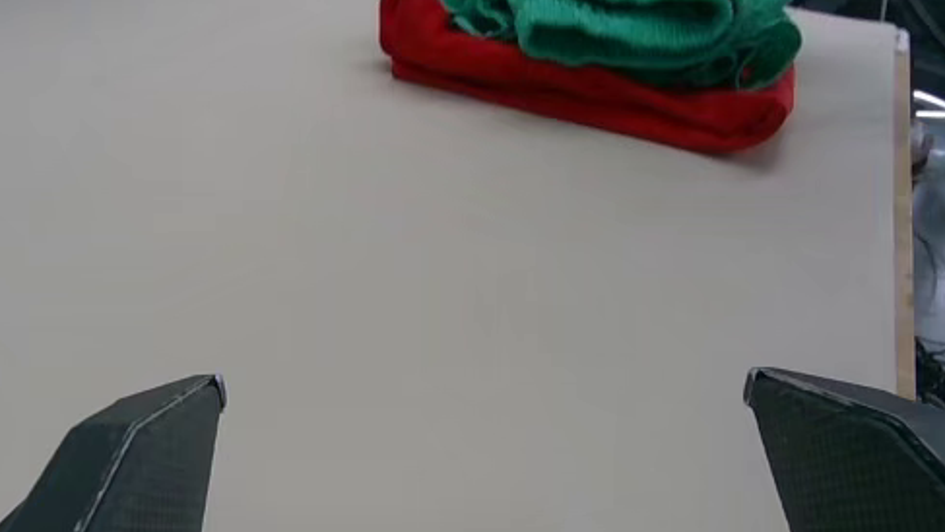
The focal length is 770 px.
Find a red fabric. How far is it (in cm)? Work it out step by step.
Position in the image: (433, 55)
Endpoints: (380, 16), (783, 124)
Apparent span = sqrt((783 - 380)**2 + (124 - 16)**2) = 417 px
True span ~ 22.2 cm
Depth = focal length * true span / apparent span = 770 * 22.2 / 417 = 41.0 cm
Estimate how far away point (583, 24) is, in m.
0.376
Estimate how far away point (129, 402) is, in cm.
8.4
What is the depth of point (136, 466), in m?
0.072
